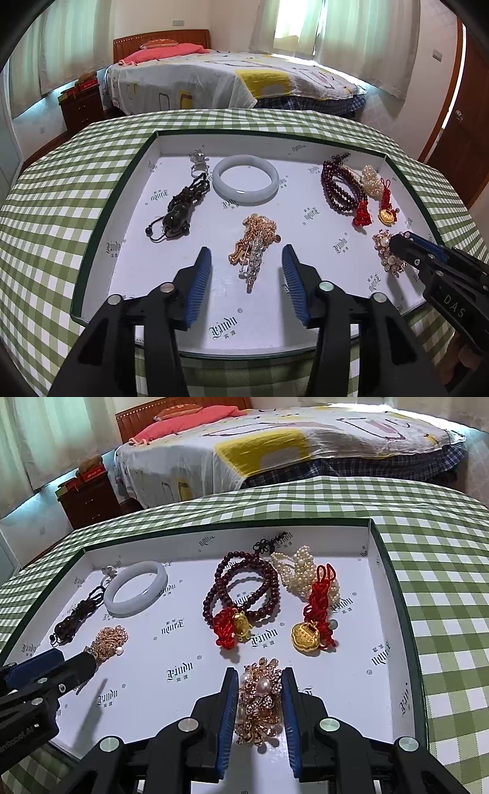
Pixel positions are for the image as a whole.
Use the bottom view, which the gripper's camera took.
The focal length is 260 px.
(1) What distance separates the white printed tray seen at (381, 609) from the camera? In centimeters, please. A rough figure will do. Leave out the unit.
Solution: 16
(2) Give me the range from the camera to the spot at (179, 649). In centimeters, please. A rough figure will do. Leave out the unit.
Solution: 17
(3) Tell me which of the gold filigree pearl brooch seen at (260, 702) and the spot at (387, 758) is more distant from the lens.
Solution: gold filigree pearl brooch seen at (260, 702)
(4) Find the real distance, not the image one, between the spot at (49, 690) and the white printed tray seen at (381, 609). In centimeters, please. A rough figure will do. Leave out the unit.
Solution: 21
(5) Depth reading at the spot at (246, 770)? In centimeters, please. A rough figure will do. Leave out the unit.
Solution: 11
